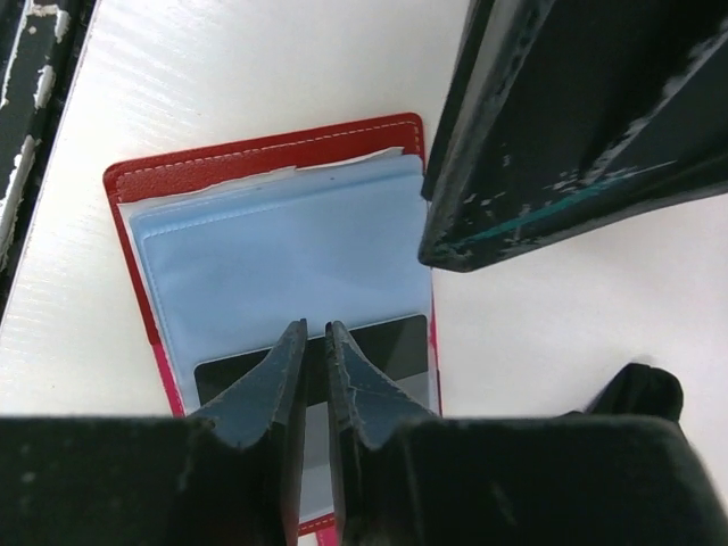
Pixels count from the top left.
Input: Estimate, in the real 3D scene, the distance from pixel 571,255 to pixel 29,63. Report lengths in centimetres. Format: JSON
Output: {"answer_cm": 20.7}
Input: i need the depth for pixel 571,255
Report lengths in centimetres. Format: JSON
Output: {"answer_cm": 21.8}
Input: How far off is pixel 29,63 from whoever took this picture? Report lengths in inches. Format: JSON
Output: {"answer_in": 4.9}
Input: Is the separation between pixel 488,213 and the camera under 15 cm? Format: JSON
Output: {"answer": true}
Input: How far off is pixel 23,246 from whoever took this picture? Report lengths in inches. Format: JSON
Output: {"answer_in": 5.3}
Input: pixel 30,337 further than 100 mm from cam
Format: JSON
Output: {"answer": true}
